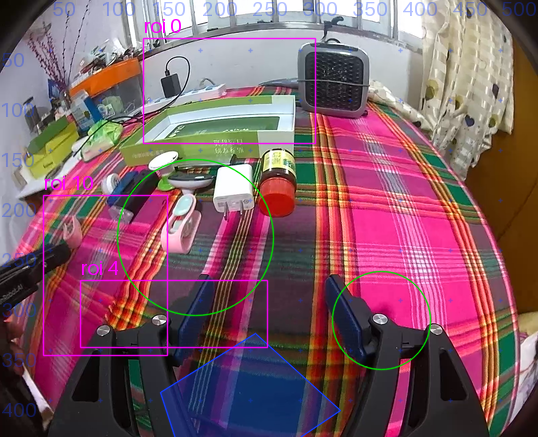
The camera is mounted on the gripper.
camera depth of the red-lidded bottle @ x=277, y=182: 14.9 centimetres
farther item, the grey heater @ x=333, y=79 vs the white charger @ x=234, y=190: the grey heater
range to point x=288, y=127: 26.8 centimetres
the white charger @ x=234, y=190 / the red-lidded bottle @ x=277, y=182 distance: 3.6 centimetres
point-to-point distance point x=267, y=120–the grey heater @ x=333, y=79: 12.7 centimetres
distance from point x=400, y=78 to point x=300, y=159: 67.9 centimetres
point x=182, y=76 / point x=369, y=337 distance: 84.9 centimetres
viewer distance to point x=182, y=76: 56.5 centimetres
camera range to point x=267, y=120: 29.0 centimetres
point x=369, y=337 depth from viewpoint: 6.5 centimetres
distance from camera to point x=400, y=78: 47.6 centimetres
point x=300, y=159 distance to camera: 21.6 centimetres
